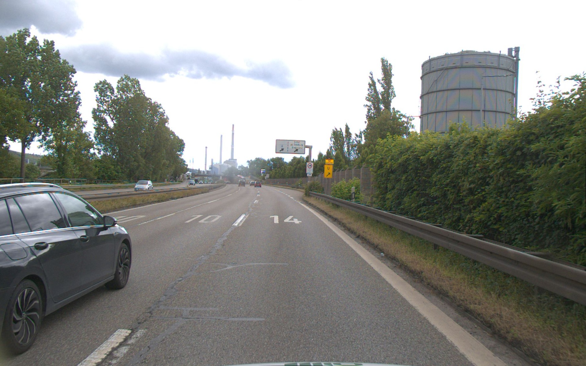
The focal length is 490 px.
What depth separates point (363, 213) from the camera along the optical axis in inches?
668

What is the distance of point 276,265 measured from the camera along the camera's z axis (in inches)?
356

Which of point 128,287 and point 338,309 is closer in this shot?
point 338,309

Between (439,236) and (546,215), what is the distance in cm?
231

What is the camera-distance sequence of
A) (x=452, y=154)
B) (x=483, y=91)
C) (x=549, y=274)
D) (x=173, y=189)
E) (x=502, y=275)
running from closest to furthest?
1. (x=549, y=274)
2. (x=502, y=275)
3. (x=452, y=154)
4. (x=483, y=91)
5. (x=173, y=189)

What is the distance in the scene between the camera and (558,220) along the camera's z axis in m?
6.41

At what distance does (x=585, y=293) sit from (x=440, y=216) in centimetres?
687

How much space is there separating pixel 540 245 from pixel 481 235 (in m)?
0.99

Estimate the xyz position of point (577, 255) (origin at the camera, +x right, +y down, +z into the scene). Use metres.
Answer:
(3.24, 0.83, 5.72)

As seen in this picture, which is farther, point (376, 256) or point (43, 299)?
point (376, 256)

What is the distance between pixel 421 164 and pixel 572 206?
25.2 feet

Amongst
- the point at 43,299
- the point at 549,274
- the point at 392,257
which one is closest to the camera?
the point at 43,299

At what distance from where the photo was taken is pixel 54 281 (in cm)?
485

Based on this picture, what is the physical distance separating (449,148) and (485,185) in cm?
211

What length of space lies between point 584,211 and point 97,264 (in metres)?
5.55

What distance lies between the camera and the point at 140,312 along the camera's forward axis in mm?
5798

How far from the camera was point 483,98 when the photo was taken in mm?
31833

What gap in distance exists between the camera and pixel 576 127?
211 inches

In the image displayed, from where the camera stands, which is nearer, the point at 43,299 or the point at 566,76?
the point at 43,299

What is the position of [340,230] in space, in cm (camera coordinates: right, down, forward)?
(135, 151, 1556)

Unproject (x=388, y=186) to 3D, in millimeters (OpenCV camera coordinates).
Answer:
(3199, 219, 17376)

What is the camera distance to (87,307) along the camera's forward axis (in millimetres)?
5947

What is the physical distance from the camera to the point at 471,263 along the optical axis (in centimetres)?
778
